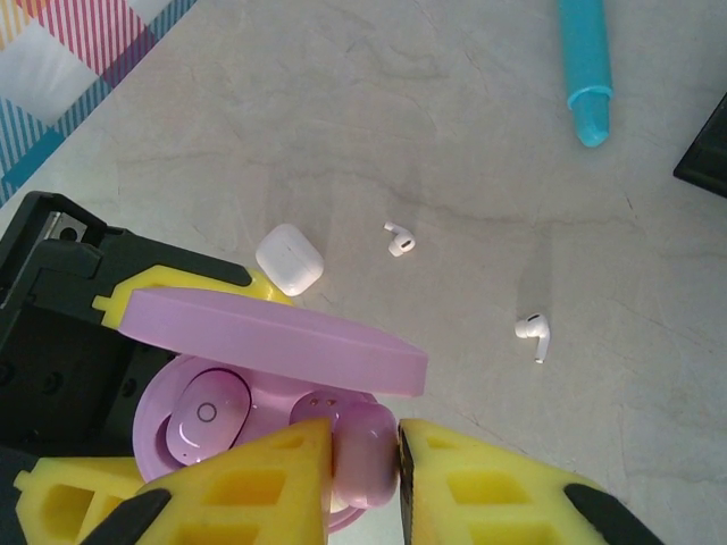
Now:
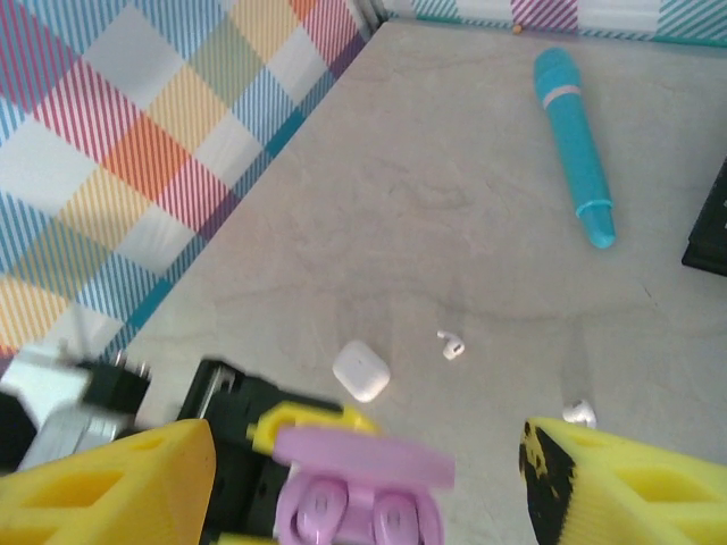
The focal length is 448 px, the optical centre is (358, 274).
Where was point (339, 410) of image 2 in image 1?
[242, 284]
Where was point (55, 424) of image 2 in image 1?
out of view
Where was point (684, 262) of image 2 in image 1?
[675, 174]
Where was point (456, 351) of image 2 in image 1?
[404, 248]
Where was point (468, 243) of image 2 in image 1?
[434, 124]
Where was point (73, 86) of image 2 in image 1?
out of view
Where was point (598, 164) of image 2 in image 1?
[605, 42]
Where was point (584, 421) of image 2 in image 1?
[536, 338]
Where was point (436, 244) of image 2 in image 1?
[396, 121]
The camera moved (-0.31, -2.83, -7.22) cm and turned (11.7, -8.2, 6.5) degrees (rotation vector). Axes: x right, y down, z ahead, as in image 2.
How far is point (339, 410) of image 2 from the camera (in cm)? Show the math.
Match in image 1: (242, 284)
Lens distortion: small
Without the rotation = (242, 284) rotated by (-11.7, 8.2, -6.5) degrees = (313, 385)
Shift in x = 313 - 339 = -26 px
Pixels from centre = 313 - 358 = -45 px
Depth = (focal length * move right - pixels from centre * move ahead) / shift = (448 * (-0.31) - (-45) * (-7.22)) / (-26) = (-138.88 - 324.9) / (-26) = -463.78 / (-26) = 17.8 cm
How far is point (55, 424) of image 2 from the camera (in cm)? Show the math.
Match in image 1: out of view, so can't triangulate
Depth: about 12.9 cm
